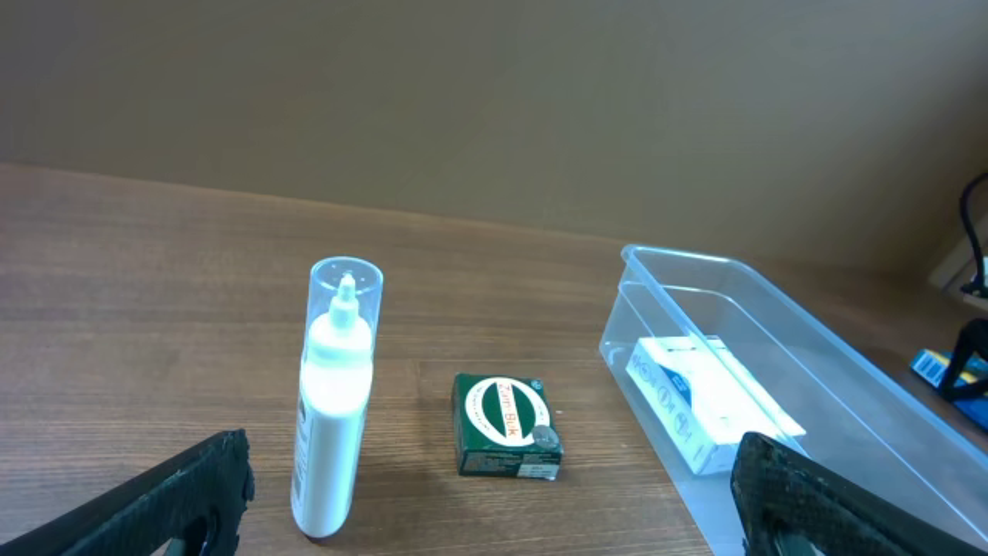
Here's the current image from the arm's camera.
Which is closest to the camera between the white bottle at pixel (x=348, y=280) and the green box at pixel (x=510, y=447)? white bottle
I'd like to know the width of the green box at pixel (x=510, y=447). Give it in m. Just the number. 0.062
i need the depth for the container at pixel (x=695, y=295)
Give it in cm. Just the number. 44.9
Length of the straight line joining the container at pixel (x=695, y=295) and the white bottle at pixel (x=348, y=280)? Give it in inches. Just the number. 13.5
